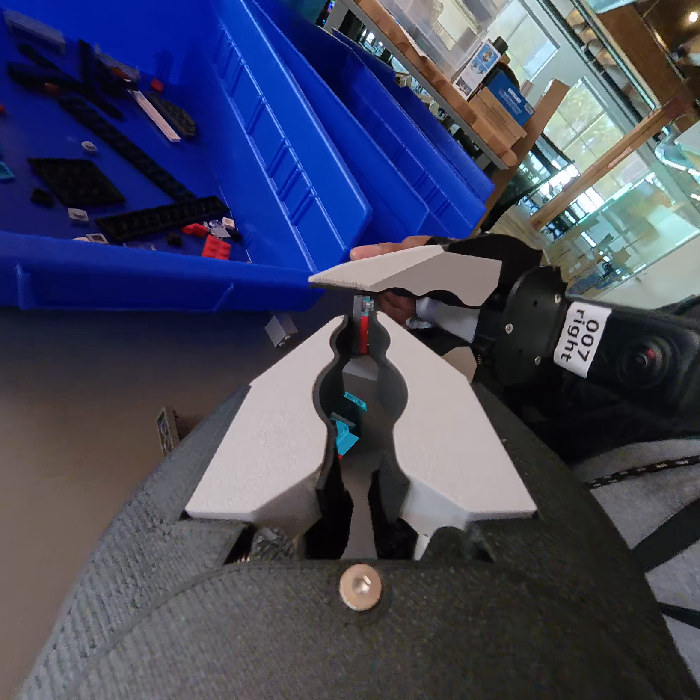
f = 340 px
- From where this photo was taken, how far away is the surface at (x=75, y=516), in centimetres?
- Around 13.3 cm.
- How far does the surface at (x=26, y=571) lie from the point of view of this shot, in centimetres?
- Around 11.8 cm.
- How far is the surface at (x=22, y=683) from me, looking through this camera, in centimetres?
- Around 10.5 cm.
